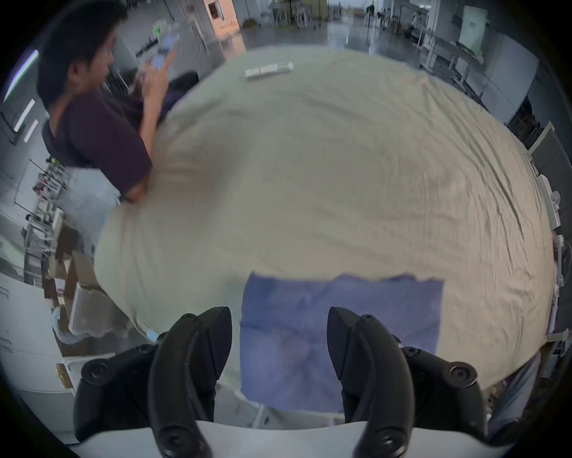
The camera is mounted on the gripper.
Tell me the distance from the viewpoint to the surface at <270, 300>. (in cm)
19.9
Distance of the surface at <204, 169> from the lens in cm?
29.6
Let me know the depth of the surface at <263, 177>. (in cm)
26.9
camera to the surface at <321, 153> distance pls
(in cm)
27.4
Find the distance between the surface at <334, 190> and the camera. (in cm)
24.7
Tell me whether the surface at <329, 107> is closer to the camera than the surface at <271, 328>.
no
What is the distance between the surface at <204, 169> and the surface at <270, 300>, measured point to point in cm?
25.9
